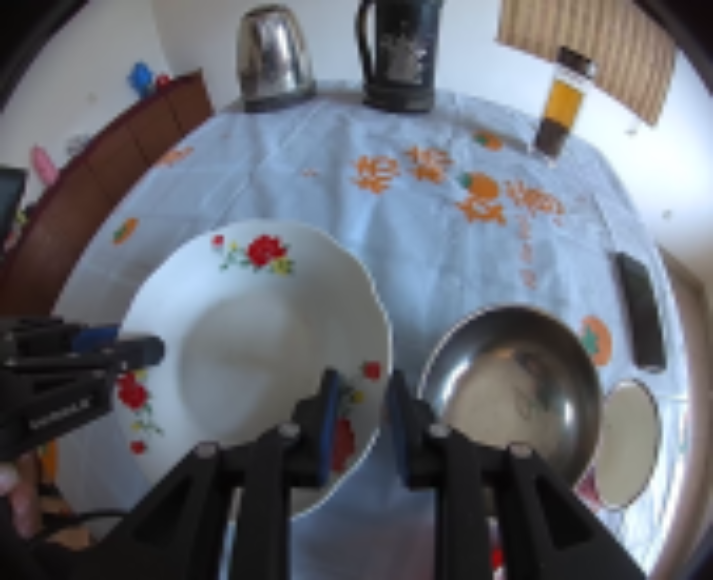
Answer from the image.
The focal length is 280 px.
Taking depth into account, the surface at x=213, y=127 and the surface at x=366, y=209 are 17.5 inches apart.
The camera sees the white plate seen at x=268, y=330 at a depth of 6.3 inches.
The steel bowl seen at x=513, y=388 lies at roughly 6.1 inches from the camera.
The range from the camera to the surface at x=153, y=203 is 12.2 inches.
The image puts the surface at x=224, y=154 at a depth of 13.8 inches.
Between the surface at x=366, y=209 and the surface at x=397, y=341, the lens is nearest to the surface at x=397, y=341.
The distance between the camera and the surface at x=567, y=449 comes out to 4.6 inches.
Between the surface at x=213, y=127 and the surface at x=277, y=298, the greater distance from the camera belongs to the surface at x=213, y=127.
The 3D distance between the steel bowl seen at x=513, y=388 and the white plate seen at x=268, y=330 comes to 6.4 inches.
